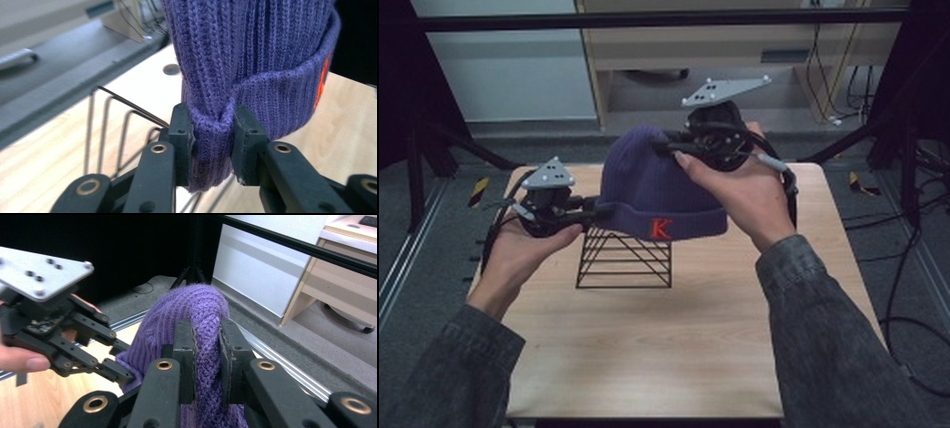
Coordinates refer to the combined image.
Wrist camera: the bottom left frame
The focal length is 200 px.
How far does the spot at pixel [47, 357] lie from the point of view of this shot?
17 centimeters
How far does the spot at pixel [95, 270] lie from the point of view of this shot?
145 centimeters
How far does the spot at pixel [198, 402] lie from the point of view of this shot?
9 centimeters
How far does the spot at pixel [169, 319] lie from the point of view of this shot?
14 centimeters
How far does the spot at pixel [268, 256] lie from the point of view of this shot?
138 centimeters
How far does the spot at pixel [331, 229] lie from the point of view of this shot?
105 centimeters
